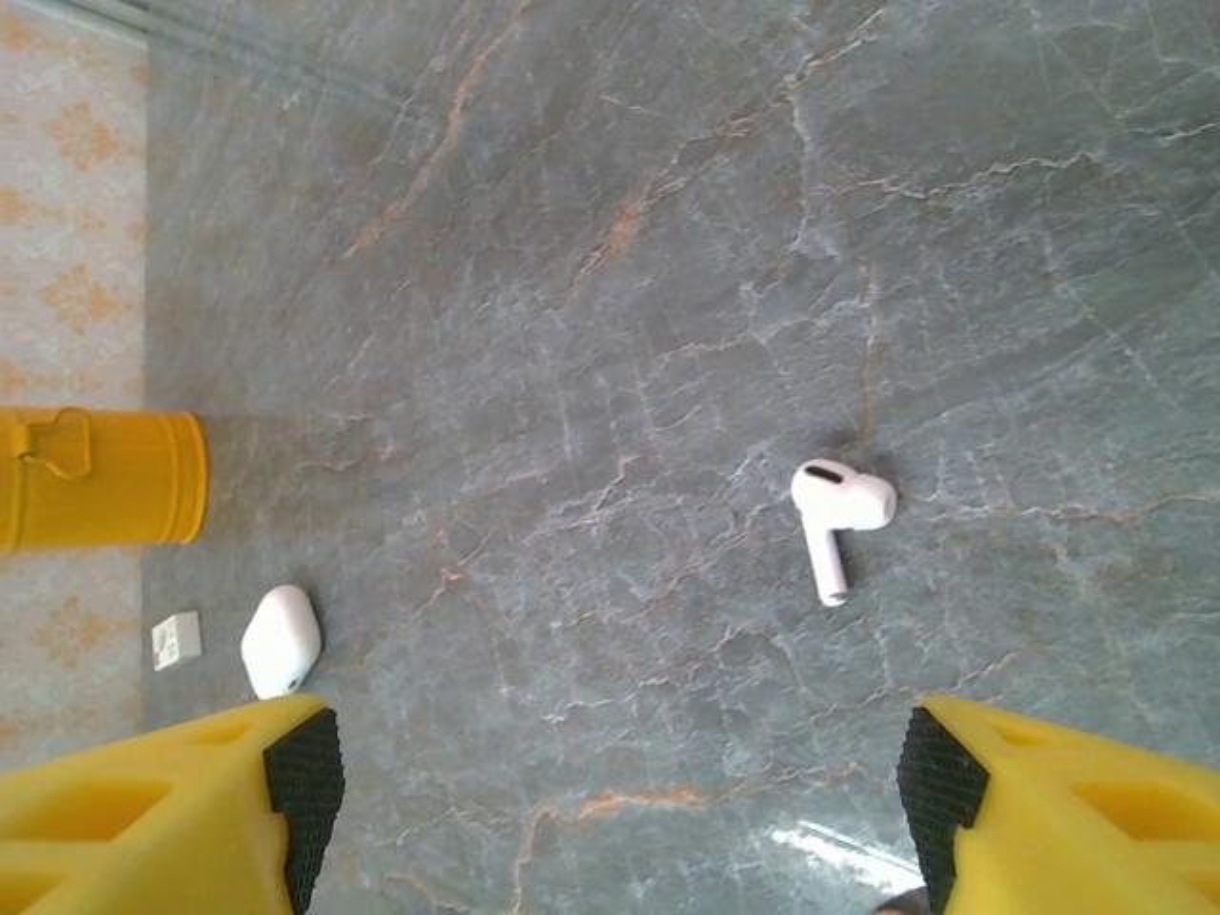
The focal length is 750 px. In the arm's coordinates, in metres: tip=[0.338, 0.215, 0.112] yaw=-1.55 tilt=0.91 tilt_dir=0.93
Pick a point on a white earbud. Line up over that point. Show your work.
White earbud: at (835, 496)
Spot straight below the gripper: (938, 628)
Gap right in the picture ≈ -0.016 m
Gap up in the picture ≈ 0.029 m
Picture right, in the arm's axes = (cos(yaw), sin(yaw)) = (cos(-1.55), sin(-1.55)) = (0.021, -1.000)
Picture up, in the arm's axes = (-sin(yaw), cos(yaw)) = (1.000, 0.021)
Move = gap right × picture right + gap up × picture up = -0.016 × (0.021, -1.000) + 0.029 × (1.000, 0.021) = (0.029, 0.017) m
Goal = tip + move = (0.338, 0.215) + (0.029, 0.017) = (0.367, 0.232) m
Distance to move = √(0.029² + 0.017²) = 0.034 m
Lined up before the move (within 0.02 m)? 0.034 ≥ 0.02, so no
